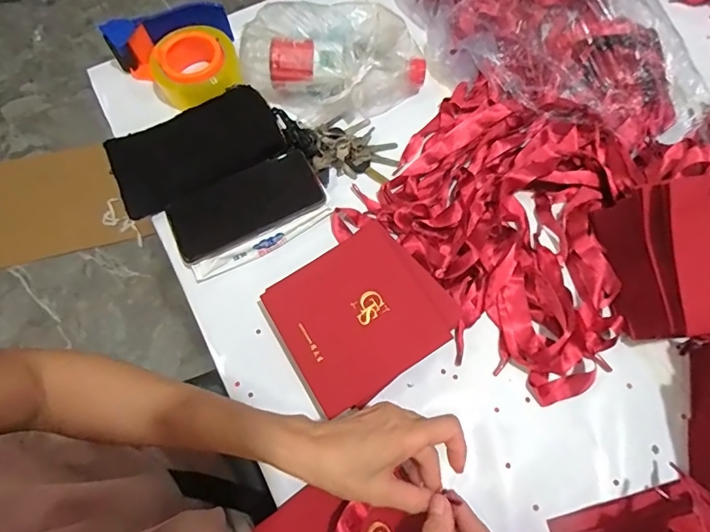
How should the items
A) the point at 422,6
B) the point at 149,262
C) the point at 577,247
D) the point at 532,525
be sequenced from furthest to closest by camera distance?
the point at 149,262 → the point at 422,6 → the point at 577,247 → the point at 532,525

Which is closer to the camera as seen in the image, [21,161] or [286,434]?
[286,434]

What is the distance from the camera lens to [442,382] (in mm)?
465

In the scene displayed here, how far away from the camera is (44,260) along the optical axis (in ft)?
4.695

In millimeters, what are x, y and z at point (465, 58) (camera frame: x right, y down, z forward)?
(137, -256, 553)

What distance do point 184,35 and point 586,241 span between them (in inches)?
21.41

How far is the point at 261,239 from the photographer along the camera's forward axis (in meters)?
0.510

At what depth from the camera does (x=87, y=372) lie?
0.361m

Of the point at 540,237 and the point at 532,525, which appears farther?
the point at 540,237

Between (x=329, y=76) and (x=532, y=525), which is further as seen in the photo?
(x=329, y=76)

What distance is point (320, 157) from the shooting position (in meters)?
0.534

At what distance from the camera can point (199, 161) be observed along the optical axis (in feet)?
1.764

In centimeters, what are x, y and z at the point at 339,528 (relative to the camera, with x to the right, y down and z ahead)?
(-1.2, 21.6, 38.9)

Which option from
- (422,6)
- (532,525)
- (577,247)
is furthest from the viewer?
(422,6)

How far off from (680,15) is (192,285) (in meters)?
0.749

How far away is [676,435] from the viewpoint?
1.446 feet

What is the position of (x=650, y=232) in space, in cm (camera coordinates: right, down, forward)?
(27.6, -3.1, 41.8)

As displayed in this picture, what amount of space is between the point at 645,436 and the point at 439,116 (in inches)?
16.31

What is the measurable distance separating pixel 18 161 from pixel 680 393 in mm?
1860

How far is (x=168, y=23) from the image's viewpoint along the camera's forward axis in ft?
1.881

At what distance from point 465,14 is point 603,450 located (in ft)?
1.646

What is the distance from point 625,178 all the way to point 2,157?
1.875 meters

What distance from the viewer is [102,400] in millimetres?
356
